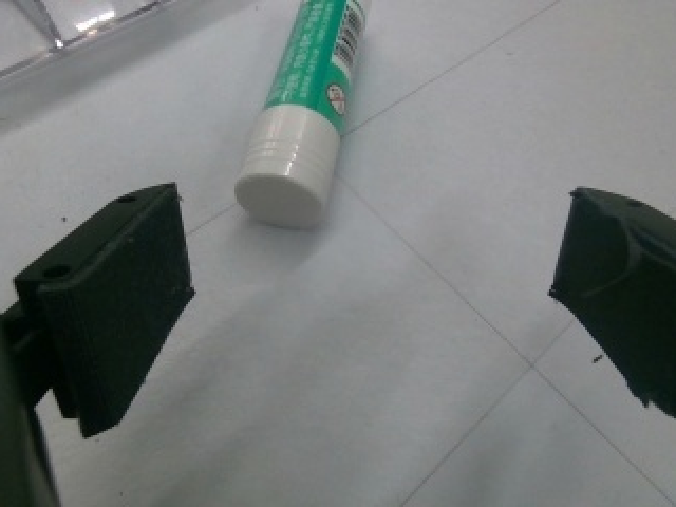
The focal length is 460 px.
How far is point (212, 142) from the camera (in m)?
0.153
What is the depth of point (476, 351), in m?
0.125
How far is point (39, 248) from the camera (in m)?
0.131
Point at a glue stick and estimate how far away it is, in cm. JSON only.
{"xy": [284, 182], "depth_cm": 12.0}
